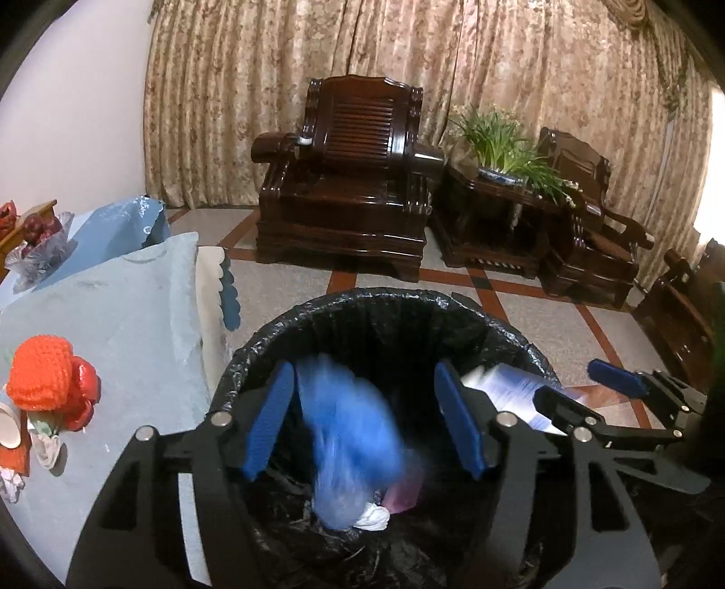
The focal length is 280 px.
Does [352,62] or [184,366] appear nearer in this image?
[184,366]

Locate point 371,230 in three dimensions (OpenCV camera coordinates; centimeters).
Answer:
(2.7, -29.6, 120.9)

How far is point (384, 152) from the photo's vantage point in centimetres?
151.2

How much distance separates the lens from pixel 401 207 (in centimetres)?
114.3

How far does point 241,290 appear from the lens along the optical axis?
1151 mm

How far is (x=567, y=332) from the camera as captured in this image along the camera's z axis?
113.1 cm

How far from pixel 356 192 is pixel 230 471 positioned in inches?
51.32

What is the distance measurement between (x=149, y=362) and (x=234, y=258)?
1239mm

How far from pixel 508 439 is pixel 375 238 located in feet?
3.906

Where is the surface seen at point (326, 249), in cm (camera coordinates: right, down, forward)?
(-17.9, -21.8, 125.2)

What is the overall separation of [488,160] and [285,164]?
1.040 metres

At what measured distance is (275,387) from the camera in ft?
0.312

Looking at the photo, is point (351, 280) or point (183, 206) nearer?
point (351, 280)

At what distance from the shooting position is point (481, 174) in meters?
1.305

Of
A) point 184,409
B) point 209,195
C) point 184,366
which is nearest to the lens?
point 184,409

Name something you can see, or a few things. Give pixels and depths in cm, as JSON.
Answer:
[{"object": "bin", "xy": [389, 308], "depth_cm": 32.2}]

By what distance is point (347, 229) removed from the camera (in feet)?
3.972

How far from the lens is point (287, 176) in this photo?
1.173m
